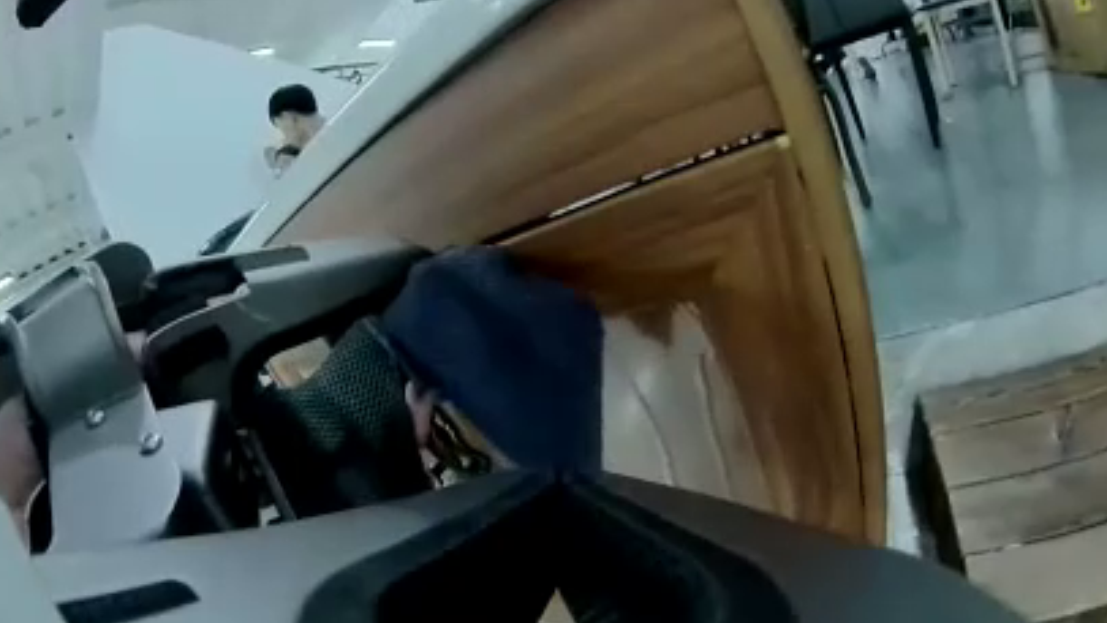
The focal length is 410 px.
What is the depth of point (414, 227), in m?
0.206
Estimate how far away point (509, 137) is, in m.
0.159
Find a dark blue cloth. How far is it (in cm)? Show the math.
Location: (509, 344)
Endpoints: (466, 413), (572, 292)
Size in the image = √((572 − 466)² + (413 − 292)²) = 161 px
True size ≈ 5.6 cm
Distance from the camera = focal length × true size ÷ size in the image = 410 × 5.6 ÷ 161 = 14.3 cm
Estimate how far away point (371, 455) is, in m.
0.125
